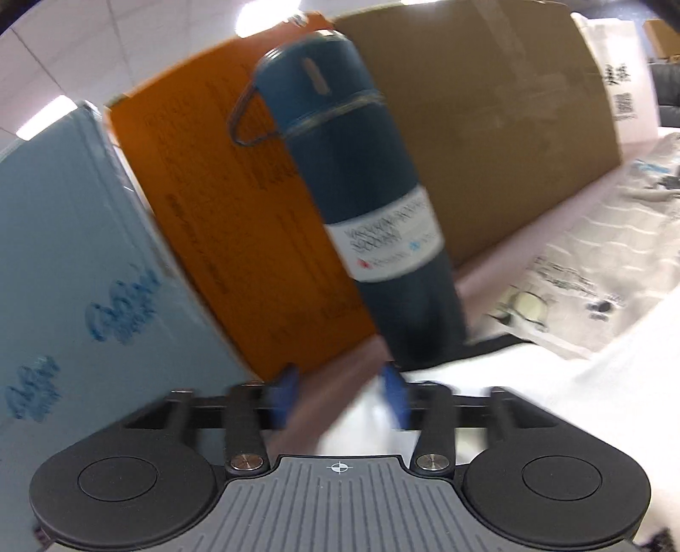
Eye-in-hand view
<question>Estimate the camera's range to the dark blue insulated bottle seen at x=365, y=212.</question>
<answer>16.1cm</answer>
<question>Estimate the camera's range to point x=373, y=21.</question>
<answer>20.1cm</answer>
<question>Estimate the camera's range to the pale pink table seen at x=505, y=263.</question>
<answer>26.1cm</answer>
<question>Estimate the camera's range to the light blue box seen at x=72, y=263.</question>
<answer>12.4cm</answer>
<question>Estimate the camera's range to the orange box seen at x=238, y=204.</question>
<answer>20.5cm</answer>
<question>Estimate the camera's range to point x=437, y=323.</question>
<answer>18.9cm</answer>
